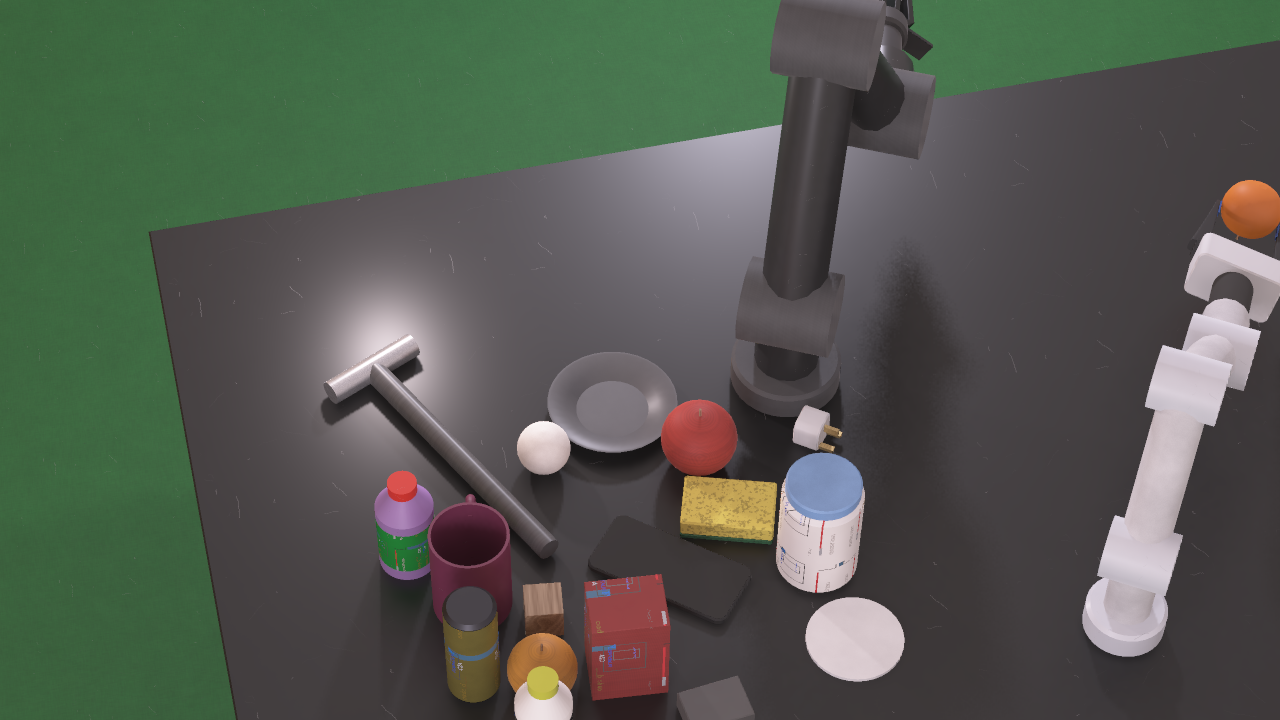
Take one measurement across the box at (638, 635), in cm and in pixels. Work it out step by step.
Actual span ≈ 8.3 cm
Edge pixels: (585, 641), (669, 632)
Apparent span = √((669 - 585)² + (641 - 632)²) = 84 px
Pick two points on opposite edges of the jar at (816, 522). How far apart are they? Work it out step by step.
Actual span ≈ 8.3 cm
Edge pixels: (779, 519), (861, 526)
Apparent span = √((861 - 779)² + (526 - 519)²) = 82 px
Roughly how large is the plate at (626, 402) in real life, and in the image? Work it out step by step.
Actual span ≈ 14.0 cm
Edge pixels: (547, 402), (676, 402)
Apparent span = 676 - 547 = 129 px
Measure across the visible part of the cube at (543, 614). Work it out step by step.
Actual span ≈ 4.8 cm
Edge pixels: (541, 584), (545, 632)
Apparent span = √((545 - 541)² + (632 - 584)²) = 48 px
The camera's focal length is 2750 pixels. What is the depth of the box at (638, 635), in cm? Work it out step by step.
Depth = focal length × actual span / apparent span = 2750 × 8.3 / 84 = 271.7 cm
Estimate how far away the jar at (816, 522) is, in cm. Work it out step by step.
Depth = focal length × actual span / apparent span = 2750 × 8.3 / 82 = 278.4 cm
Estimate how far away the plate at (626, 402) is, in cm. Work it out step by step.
Depth = focal length × actual span / apparent span = 2750 × 14.0 / 129 = 298.4 cm
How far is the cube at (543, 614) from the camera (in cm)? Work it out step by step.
Depth = focal length × actual span / apparent span = 2750 × 4.8 / 48 = 275.0 cm
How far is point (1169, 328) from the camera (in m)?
3.068
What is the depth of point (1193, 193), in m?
3.202
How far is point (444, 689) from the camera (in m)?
2.750
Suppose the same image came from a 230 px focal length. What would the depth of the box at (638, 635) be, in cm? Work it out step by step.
Depth = focal length × actual span / apparent span = 230 × 8.3 / 84 = 22.7 cm
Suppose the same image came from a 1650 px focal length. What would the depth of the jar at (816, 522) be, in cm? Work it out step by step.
Depth = focal length × actual span / apparent span = 1650 × 8.3 / 82 = 167.0 cm
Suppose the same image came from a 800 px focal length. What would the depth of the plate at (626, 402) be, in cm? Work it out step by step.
Depth = focal length × actual span / apparent span = 800 × 14.0 / 129 = 86.8 cm
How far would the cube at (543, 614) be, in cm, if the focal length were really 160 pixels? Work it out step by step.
Depth = focal length × actual span / apparent span = 160 × 4.8 / 48 = 16.0 cm
